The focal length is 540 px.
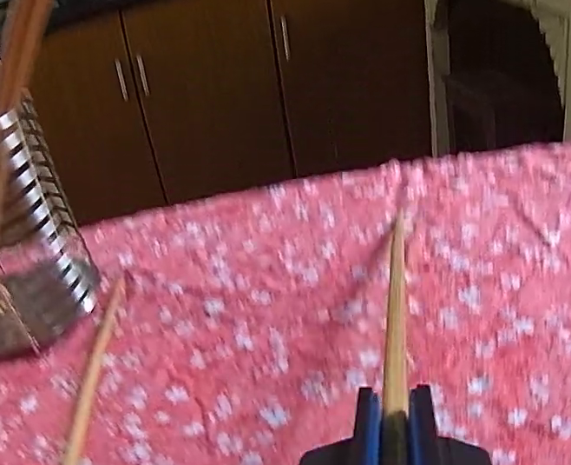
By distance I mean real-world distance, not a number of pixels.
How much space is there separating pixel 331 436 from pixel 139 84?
1.293 meters

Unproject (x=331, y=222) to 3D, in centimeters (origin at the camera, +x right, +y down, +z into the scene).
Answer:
(3.0, -0.7, 35.8)

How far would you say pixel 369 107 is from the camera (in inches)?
57.13

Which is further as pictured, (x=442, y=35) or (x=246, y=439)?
(x=442, y=35)

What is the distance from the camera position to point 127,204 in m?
1.517

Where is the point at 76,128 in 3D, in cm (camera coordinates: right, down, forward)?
(-58.2, -28.7, 137.6)

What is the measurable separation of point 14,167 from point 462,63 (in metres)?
1.264

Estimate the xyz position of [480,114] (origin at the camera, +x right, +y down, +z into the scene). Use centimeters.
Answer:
(40.9, -26.0, 107.3)

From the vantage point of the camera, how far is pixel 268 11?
128.5cm

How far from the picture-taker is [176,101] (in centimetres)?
137.9

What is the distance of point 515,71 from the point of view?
1.152 m

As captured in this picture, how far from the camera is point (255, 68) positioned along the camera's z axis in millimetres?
1359

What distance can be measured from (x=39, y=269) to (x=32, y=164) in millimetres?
106

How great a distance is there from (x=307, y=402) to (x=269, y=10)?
4.050 ft

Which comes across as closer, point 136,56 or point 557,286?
point 557,286

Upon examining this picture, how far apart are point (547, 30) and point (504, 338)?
637 millimetres

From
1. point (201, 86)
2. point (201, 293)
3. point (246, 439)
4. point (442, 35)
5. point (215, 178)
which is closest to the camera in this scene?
point (246, 439)

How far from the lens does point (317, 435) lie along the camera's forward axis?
0.213 meters

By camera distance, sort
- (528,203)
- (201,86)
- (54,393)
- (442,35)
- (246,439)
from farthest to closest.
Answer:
(201,86), (442,35), (528,203), (54,393), (246,439)

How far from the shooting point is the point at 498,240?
311 mm

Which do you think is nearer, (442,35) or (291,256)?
(291,256)

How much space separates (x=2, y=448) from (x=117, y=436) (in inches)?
2.85

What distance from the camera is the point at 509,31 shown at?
1.305 metres
